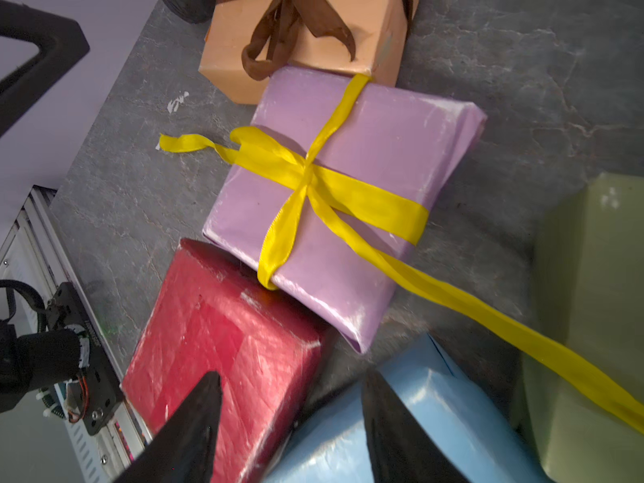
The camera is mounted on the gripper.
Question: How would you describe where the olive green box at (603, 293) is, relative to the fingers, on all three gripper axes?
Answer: 5.6 inches to the right; 0.4 inches up; 1.4 inches forward

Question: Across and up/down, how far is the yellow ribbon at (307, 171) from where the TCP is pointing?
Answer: 0.4 inches to the right; 1.8 inches up

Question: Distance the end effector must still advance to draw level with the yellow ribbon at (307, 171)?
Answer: Approximately 4.0 inches

